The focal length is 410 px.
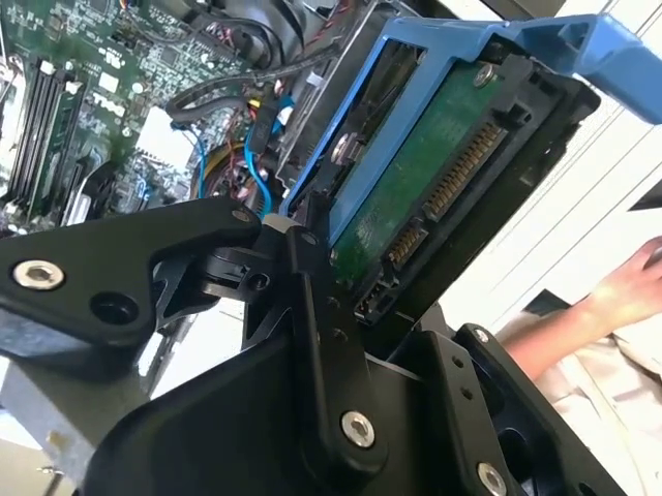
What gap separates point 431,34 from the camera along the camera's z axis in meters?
0.13

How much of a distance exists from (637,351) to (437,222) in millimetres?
786

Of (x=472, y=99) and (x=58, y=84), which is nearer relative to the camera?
(x=472, y=99)

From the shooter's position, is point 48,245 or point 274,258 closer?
point 48,245

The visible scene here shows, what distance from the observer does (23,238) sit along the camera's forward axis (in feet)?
0.23

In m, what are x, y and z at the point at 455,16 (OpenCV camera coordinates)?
(0.060, -0.109, 0.192)

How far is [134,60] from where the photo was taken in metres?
0.33

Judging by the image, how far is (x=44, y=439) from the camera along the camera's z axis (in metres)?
0.06

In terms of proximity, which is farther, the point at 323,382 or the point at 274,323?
the point at 274,323

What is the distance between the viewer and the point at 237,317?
11.35 inches

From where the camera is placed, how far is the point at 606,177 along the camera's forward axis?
0.41m

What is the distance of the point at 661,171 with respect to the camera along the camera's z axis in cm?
41.0

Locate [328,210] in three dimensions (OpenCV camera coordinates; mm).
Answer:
(0, -13, 149)

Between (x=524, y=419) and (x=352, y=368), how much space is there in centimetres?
5.0

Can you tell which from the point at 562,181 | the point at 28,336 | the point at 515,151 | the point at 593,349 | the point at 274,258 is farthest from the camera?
the point at 593,349

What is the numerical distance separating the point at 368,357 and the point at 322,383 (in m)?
0.03

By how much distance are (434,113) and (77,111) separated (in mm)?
349

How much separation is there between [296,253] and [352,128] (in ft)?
0.25

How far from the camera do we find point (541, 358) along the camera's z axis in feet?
2.21

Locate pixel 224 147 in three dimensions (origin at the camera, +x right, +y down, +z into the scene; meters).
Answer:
(-0.082, -0.077, 0.319)

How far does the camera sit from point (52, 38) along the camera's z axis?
1.056 feet

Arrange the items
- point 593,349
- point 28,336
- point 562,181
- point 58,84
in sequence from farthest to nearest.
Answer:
point 593,349 → point 562,181 → point 58,84 → point 28,336

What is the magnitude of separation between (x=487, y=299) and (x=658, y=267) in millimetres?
302
